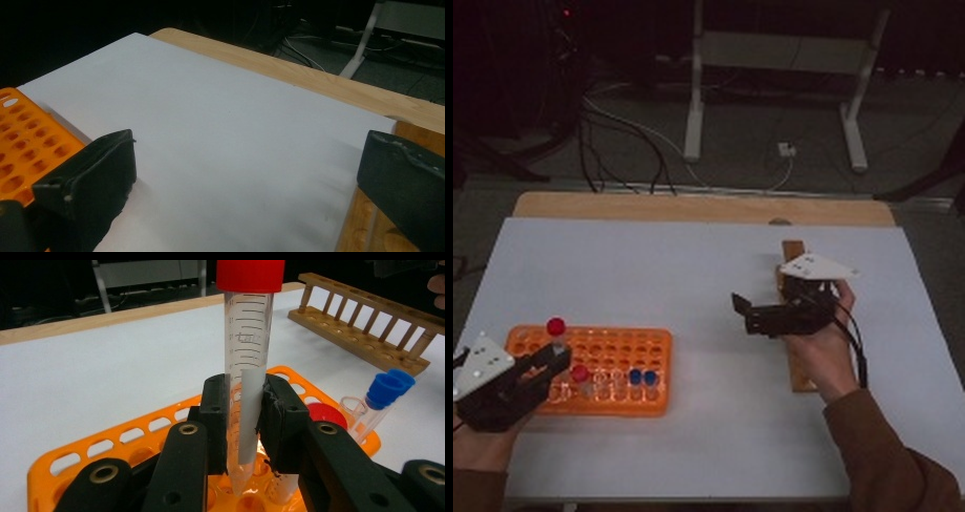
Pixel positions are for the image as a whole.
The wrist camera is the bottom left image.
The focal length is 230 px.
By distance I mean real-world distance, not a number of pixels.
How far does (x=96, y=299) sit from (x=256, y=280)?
2264 millimetres

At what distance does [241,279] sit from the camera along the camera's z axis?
0.221 feet

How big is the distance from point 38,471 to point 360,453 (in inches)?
7.21

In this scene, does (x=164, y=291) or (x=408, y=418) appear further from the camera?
(x=164, y=291)

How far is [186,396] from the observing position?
0.919ft

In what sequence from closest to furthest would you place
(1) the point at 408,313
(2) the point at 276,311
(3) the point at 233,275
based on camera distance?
1. (3) the point at 233,275
2. (1) the point at 408,313
3. (2) the point at 276,311

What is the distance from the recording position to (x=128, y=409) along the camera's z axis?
0.848 ft

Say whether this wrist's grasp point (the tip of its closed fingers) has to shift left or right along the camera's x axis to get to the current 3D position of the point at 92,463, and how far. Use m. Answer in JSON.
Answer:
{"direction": "left", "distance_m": 0.045}

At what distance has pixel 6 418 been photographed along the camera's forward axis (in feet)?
0.782

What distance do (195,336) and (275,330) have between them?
0.150 meters

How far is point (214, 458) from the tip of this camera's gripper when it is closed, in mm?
40

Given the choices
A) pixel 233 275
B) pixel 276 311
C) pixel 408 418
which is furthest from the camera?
pixel 276 311

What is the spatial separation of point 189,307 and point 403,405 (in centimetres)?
44.0

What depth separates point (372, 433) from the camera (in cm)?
19.1

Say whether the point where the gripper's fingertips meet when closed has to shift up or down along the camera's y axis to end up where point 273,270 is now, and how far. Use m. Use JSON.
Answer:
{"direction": "up", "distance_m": 0.042}

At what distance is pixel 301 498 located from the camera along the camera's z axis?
14.6 centimetres

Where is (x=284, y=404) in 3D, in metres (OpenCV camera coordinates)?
(0.021, 0.006, 0.077)

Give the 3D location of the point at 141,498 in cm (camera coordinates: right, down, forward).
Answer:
(-2.3, 3.2, 6.4)

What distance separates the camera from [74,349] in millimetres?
338

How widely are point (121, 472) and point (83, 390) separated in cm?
26.0

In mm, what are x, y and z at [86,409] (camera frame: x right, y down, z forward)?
(-152, 26, 254)

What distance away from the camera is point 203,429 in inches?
2.82

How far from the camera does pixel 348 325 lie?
42.7 centimetres

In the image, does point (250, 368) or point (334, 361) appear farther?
point (334, 361)

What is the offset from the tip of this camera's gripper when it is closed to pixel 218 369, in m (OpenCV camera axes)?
(-0.015, -0.031, 0.212)

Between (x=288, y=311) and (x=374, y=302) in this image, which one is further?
(x=288, y=311)

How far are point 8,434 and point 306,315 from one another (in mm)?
479
